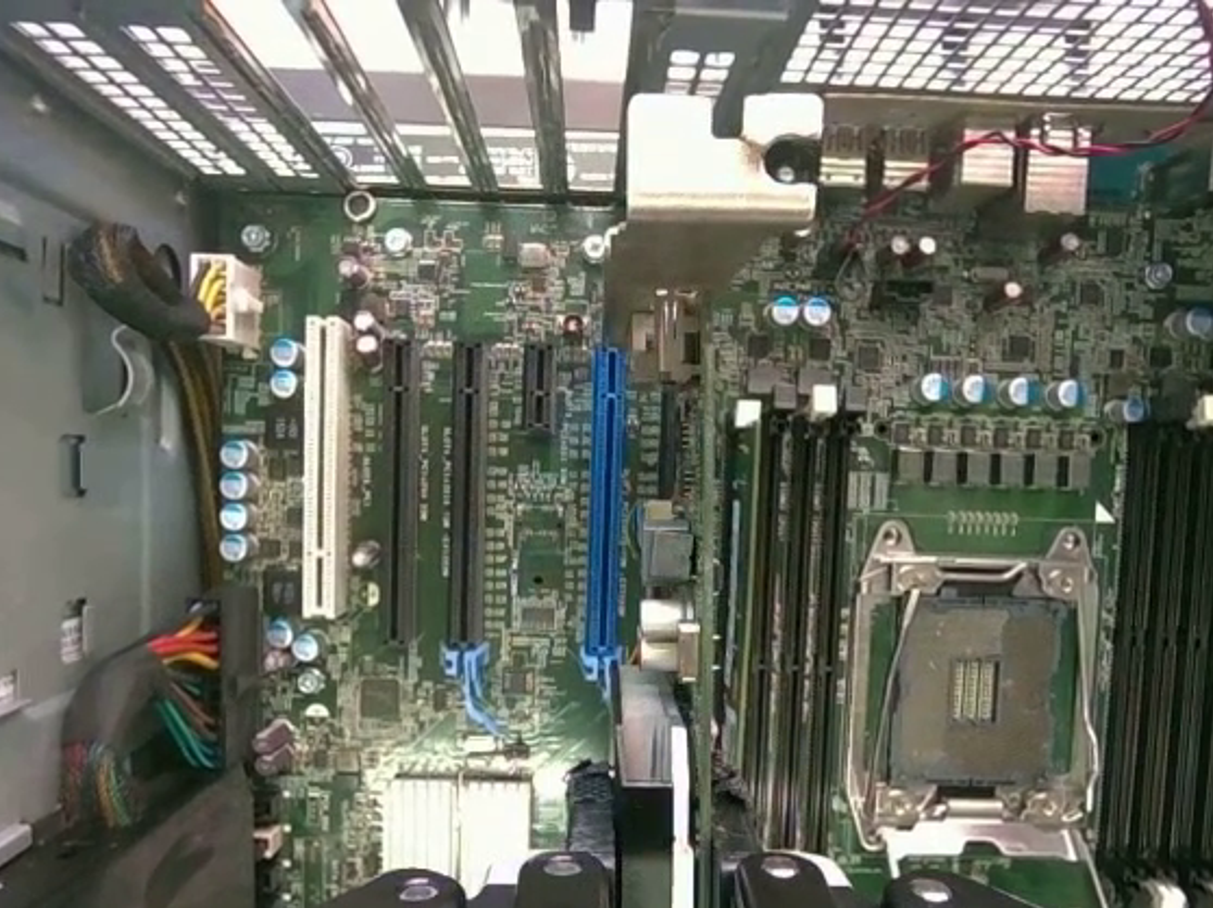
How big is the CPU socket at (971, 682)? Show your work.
Real size ≈ 8.7 cm
Edge pixels: (971, 557), (971, 843)
Size in the image = 843 - 557 = 286 px
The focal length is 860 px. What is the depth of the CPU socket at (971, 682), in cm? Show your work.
Depth = focal length × real size / size in the image = 860 × 8.7 / 286 = 26.2 cm
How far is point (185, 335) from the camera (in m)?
0.20
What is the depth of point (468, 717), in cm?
26.1
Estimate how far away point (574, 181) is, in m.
0.24
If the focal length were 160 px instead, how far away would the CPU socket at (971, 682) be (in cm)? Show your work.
Depth = focal length × real size / size in the image = 160 × 8.7 / 286 = 4.9 cm
